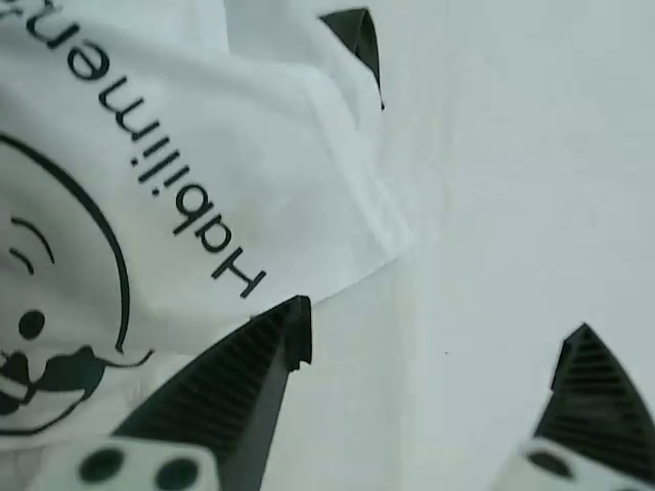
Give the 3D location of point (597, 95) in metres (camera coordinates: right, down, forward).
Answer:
(0.137, -0.079, 0.244)

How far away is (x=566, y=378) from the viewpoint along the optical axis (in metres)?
0.10

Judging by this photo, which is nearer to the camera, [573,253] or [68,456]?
[68,456]

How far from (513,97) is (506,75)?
0.01 meters

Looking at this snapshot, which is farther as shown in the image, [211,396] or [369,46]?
[369,46]

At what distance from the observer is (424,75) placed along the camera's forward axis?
23.8cm

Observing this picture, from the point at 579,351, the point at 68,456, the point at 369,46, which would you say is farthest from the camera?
the point at 369,46

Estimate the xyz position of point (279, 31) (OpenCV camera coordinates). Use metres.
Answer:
(-0.029, -0.107, 0.232)

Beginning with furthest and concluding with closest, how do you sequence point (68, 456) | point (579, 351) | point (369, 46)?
point (369, 46), point (579, 351), point (68, 456)

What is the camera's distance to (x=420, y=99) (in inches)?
9.39

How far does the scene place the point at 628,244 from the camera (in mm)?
247

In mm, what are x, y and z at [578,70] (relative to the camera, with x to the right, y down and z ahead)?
(127, -92, 243)

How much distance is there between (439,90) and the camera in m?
0.24

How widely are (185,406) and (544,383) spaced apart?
21.5cm

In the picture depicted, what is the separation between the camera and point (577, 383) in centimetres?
9.4

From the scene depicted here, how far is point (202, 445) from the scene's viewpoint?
8.0 cm

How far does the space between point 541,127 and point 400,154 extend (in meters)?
0.08

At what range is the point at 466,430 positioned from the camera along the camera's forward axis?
24.4 centimetres

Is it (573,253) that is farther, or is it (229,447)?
(573,253)

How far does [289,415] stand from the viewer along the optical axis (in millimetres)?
238

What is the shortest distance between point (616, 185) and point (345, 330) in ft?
0.54

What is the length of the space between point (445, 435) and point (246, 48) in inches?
8.79
